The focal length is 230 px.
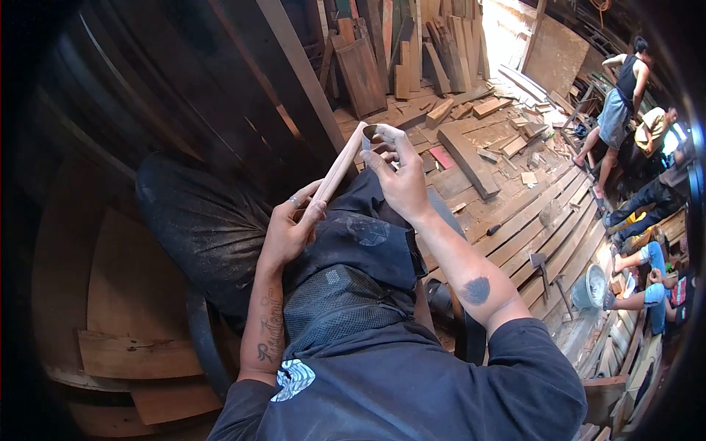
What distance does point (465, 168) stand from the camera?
121.6cm

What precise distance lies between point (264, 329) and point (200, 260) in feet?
0.50

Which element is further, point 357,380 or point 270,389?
point 270,389

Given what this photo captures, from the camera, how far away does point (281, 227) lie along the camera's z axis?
333 millimetres

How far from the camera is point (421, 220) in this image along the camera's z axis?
33.3cm

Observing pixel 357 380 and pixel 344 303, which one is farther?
pixel 344 303

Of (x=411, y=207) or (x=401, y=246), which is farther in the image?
(x=401, y=246)

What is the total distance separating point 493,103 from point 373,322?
1.97 meters

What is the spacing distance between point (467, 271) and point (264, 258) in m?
0.32

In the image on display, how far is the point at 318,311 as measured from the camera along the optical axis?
314 mm

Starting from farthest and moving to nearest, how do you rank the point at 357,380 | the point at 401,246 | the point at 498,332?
the point at 401,246 > the point at 498,332 > the point at 357,380

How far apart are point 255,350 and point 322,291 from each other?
16.3cm

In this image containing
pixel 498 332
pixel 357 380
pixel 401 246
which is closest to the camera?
pixel 357 380

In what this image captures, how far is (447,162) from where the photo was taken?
1288 millimetres

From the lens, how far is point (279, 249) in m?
0.33

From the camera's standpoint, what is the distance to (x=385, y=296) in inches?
15.84

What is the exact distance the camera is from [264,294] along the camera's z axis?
32.6 cm

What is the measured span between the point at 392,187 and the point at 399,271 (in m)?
0.21

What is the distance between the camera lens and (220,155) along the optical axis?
0.70m

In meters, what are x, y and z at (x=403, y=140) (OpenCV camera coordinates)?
(0.064, -0.112, 0.307)

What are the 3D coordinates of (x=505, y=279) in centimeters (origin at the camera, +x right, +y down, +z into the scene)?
(24.6, 10.2, 30.9)

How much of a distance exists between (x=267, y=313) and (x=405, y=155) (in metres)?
0.33

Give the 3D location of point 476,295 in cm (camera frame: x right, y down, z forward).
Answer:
(18.8, 12.3, 31.1)
